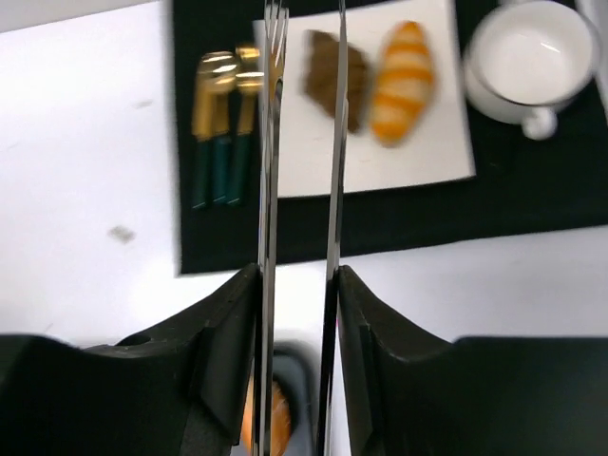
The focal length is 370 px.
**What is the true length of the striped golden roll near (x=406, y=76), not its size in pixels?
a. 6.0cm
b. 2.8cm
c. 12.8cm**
c. 12.8cm

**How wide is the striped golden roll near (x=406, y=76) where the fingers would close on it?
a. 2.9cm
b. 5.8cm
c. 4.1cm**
b. 5.8cm

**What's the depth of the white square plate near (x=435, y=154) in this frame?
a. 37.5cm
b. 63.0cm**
a. 37.5cm

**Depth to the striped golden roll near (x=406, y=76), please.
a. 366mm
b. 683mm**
a. 366mm

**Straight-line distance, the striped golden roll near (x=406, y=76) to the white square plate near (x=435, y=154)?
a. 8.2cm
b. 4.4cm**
a. 8.2cm

